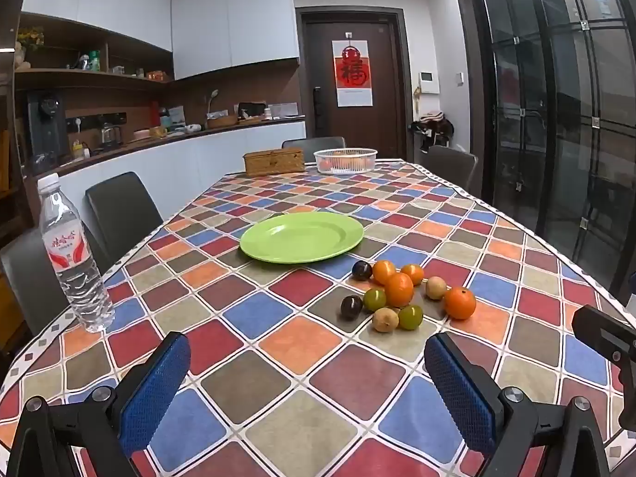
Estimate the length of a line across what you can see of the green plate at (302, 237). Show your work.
Real size ≈ 21.7 cm
Edges: (240, 244), (363, 231)
Apparent size = √((363 - 240)² + (244 - 231)²) = 124 px
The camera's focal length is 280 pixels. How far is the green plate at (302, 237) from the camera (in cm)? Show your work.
Distance from the camera = focal length · real size / apparent size = 280 · 21.7 / 124 = 49.0 cm
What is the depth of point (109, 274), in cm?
46.5
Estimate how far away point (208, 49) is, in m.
1.70
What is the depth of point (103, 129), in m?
1.31
